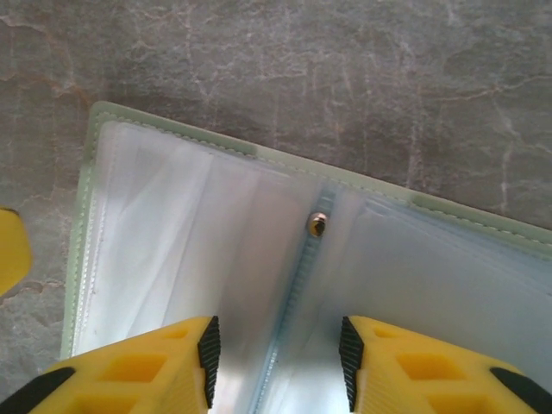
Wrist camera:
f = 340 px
depth of point [354, 140]
Reply in plain English. 8.9 centimeters, roughly.
What's the depth to point [463, 110]? Reply in plain English. Roughly 8.0 centimeters from the viewpoint.
I'm wondering how far point [360, 94] is from point [463, 110]. Reply in plain English. My estimate is 2.5 centimeters.
